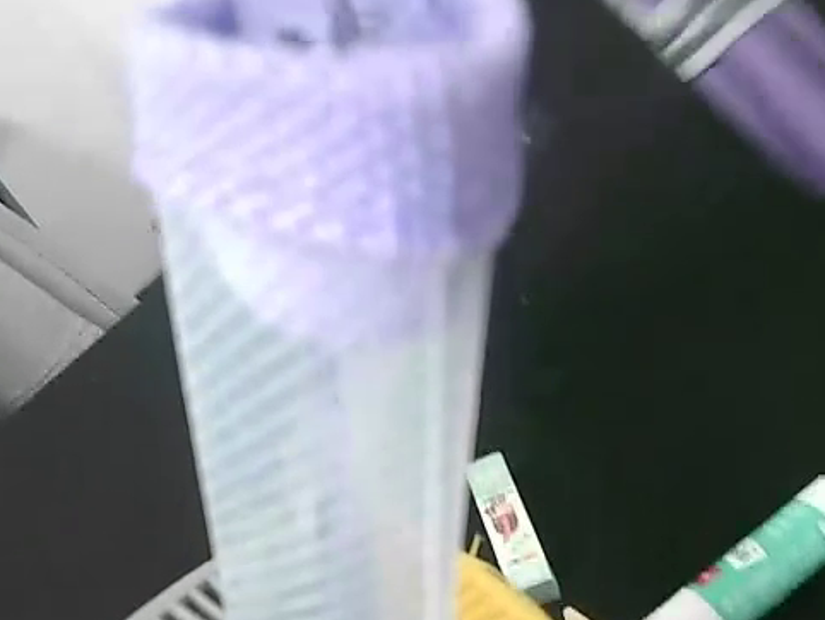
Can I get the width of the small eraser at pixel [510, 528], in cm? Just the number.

1.7

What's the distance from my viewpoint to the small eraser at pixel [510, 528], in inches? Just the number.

11.8

